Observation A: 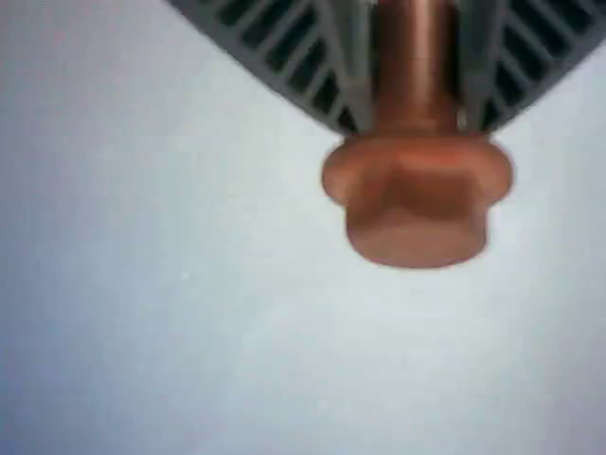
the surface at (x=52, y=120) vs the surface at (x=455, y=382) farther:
The surface at (x=455, y=382)
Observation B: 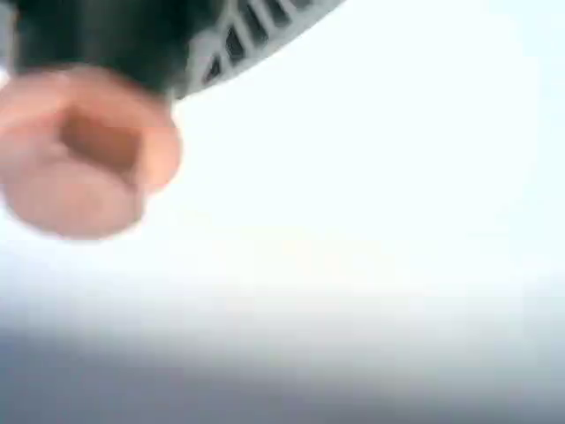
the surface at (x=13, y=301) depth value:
22 centimetres
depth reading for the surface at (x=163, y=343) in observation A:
21 centimetres
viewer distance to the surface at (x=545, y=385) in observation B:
19 centimetres
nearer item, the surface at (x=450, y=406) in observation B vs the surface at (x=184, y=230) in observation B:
The surface at (x=450, y=406) in observation B
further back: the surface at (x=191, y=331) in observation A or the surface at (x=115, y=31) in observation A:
The surface at (x=191, y=331) in observation A
